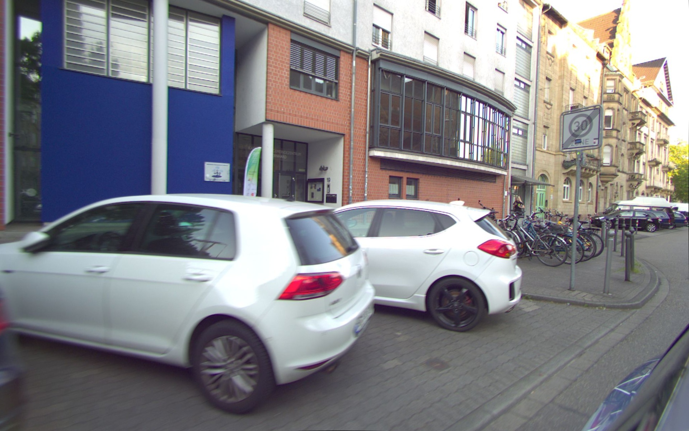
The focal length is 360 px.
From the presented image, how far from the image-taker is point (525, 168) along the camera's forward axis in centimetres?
2613

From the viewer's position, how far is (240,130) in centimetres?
1475

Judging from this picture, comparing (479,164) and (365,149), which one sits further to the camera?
(479,164)

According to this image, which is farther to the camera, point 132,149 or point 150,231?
point 132,149

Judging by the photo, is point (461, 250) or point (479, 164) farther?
point (479, 164)

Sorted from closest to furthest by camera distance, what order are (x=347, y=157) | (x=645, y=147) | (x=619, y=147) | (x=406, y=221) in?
1. (x=406, y=221)
2. (x=347, y=157)
3. (x=619, y=147)
4. (x=645, y=147)

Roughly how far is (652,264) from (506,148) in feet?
48.3

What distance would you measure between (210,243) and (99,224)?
1.12 metres

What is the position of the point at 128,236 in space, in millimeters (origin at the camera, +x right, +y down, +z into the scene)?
(-1709, 192, 2877)

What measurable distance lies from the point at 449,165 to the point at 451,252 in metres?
15.9

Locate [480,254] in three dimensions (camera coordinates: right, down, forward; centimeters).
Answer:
(163, 47, 411)

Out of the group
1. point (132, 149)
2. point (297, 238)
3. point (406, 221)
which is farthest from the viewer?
point (132, 149)

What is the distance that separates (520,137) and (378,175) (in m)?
15.1

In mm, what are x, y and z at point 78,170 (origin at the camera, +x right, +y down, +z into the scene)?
(-7466, -1129, 10166)

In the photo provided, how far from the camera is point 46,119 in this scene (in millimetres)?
9775

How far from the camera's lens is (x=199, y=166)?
11.7 meters

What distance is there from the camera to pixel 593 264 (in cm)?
844

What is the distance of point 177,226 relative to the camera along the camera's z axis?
2716mm

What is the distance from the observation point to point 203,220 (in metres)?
2.70

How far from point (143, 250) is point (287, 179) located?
638 inches

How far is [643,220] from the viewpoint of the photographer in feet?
68.5

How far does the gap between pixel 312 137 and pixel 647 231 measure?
73.4 ft

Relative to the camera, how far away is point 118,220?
2910 millimetres
